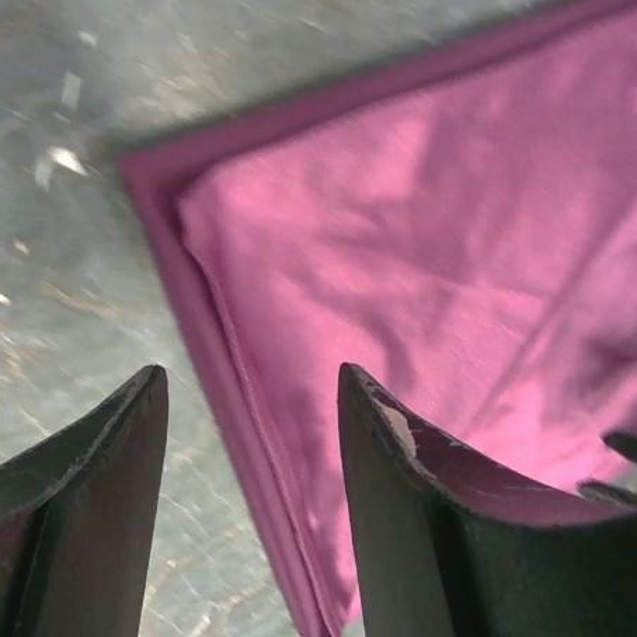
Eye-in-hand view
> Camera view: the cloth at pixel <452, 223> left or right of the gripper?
Right.
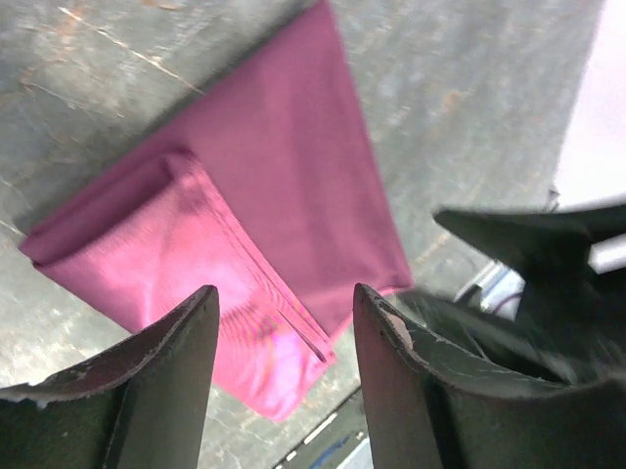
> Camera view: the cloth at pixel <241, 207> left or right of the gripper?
Left.
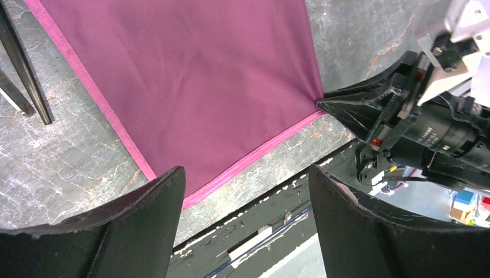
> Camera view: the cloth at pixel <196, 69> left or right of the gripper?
Left.
